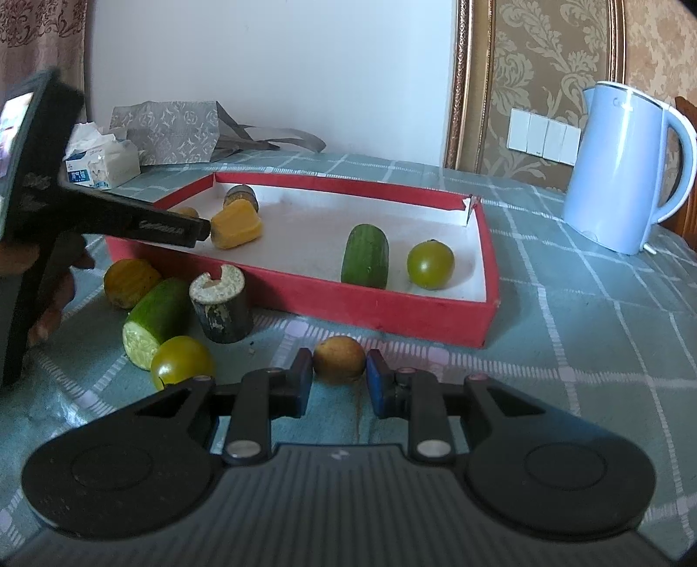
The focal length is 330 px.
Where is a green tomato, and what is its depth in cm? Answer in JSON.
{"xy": [429, 261], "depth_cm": 21.6}
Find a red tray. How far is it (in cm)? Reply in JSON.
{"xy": [453, 322], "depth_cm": 17.6}
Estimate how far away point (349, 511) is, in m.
0.041
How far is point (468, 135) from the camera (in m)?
0.591
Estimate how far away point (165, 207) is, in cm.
30.9
